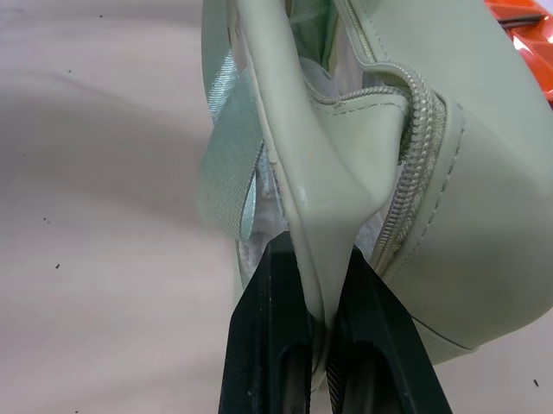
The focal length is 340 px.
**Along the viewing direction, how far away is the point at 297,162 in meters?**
It's 0.06 m away.

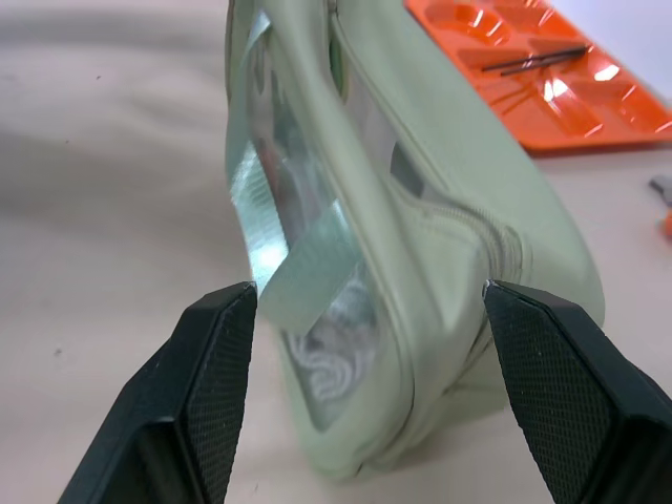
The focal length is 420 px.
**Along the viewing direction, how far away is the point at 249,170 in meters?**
It's 0.23 m away.

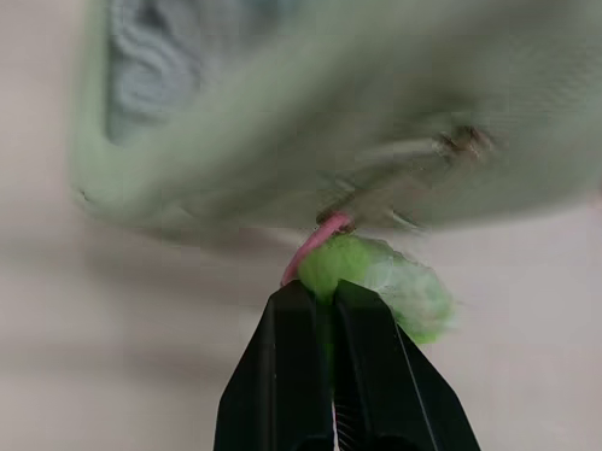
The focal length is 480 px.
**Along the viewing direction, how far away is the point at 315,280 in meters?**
It's 0.09 m away.

